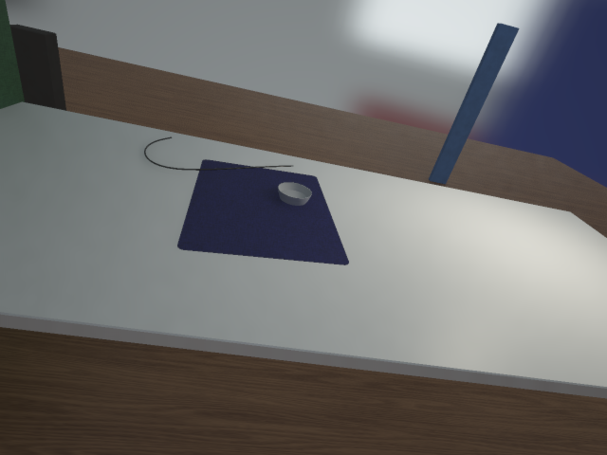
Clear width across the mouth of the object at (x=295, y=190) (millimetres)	87
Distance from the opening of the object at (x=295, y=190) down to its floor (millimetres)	19
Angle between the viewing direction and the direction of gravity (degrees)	59
